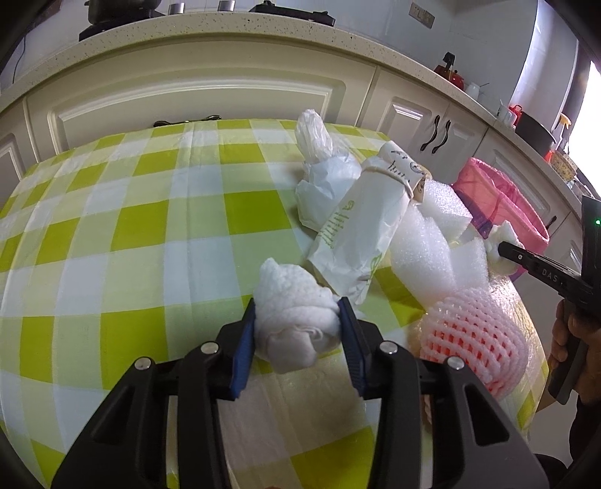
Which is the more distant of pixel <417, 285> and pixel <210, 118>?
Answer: Pixel <210, 118>.
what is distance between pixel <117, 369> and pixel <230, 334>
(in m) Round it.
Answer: 0.10 m.
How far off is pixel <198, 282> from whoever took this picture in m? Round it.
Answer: 0.16 m.
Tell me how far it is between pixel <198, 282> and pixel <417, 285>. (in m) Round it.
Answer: 0.16 m.
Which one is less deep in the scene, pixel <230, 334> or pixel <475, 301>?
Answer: Pixel <230, 334>.
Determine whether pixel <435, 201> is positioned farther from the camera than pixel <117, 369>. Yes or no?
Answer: Yes.
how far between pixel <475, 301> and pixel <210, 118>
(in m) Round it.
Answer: 0.46 m.
